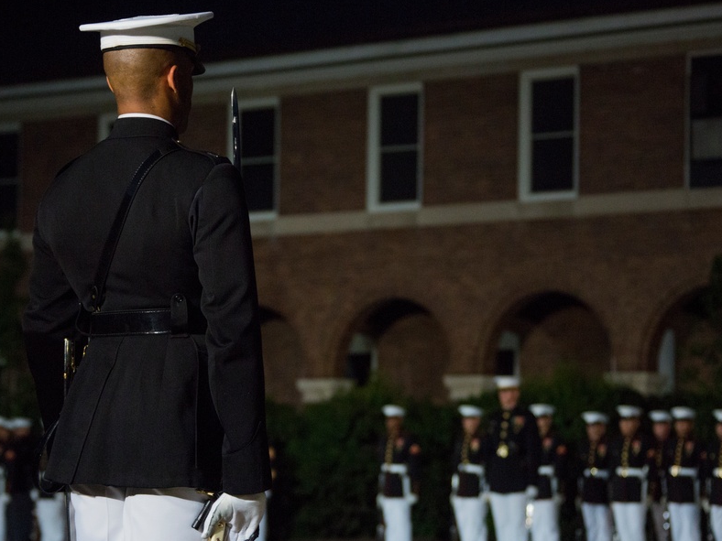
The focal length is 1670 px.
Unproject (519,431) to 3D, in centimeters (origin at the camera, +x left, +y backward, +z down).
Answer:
(-179, -1893, 182)

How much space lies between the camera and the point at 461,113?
26.3m

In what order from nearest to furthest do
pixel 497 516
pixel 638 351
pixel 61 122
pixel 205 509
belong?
pixel 205 509 → pixel 497 516 → pixel 638 351 → pixel 61 122

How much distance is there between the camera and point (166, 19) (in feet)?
14.4

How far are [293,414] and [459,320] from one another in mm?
3301

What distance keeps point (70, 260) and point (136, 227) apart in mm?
259

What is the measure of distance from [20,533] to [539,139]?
32.0ft

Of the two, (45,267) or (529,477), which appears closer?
(45,267)

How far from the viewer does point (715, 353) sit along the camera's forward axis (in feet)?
68.3

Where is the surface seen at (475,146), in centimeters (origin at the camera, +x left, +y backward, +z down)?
(-180, -2617, -193)

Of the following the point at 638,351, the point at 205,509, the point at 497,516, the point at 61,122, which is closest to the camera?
the point at 205,509

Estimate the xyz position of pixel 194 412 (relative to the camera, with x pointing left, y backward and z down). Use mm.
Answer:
(424, -4259, 362)

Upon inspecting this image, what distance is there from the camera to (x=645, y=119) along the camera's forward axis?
24.5 m

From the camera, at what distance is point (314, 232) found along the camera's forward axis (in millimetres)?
27632

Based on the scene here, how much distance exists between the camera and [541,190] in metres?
25.7

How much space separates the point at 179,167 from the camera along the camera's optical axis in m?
4.35

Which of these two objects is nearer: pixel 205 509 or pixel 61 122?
pixel 205 509

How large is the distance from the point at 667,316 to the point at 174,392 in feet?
68.0

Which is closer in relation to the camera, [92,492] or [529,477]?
[92,492]

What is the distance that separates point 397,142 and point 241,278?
2318 centimetres

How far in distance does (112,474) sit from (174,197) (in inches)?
28.5

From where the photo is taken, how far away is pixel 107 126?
30413 millimetres

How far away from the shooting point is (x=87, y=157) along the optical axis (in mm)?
4558
